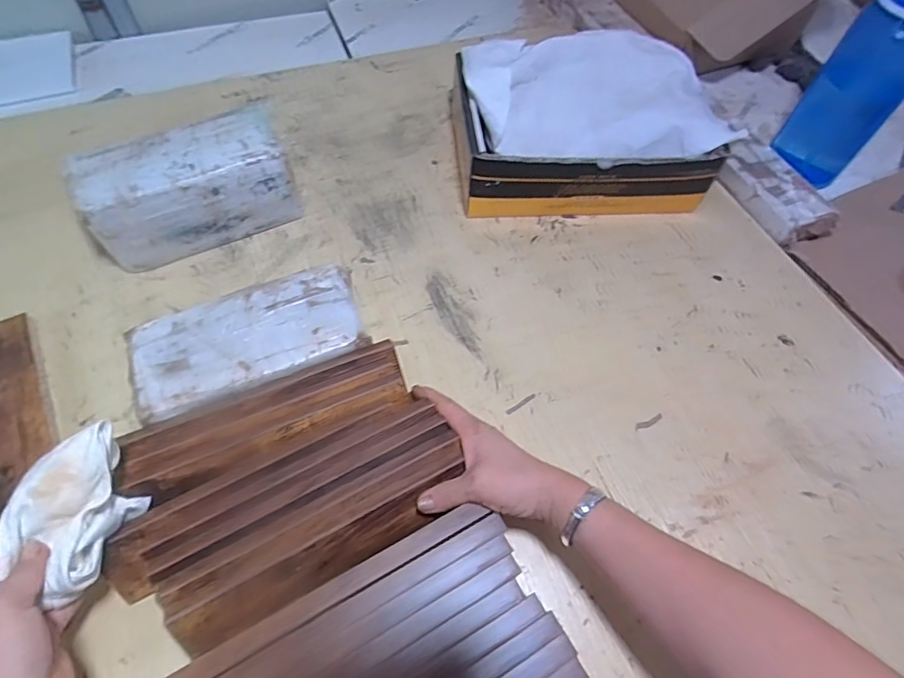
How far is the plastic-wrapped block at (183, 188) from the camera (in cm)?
57.8
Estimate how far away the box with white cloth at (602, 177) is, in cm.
65.6
